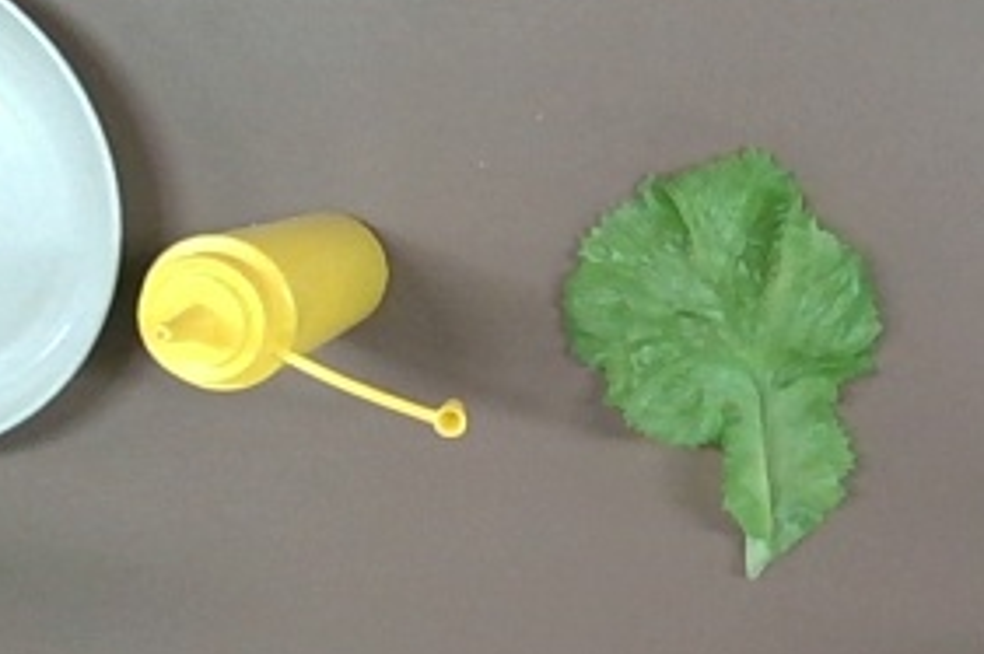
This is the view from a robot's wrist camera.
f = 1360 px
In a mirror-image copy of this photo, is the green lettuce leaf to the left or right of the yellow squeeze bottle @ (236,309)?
left
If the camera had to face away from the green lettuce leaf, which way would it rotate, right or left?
left
